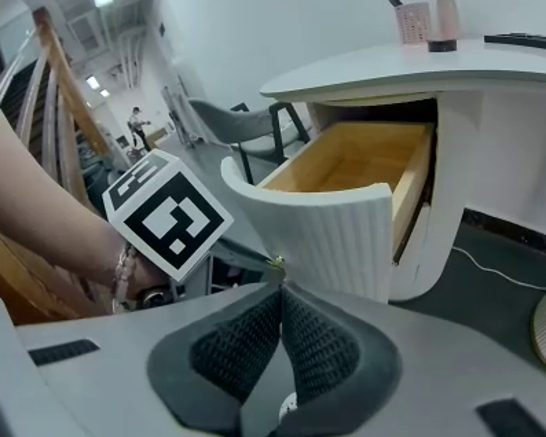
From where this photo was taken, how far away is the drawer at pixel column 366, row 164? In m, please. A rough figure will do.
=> 0.4
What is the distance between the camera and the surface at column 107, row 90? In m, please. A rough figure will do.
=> 3.2
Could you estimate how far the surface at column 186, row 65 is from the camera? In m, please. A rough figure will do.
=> 2.1
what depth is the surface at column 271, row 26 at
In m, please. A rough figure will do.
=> 0.9
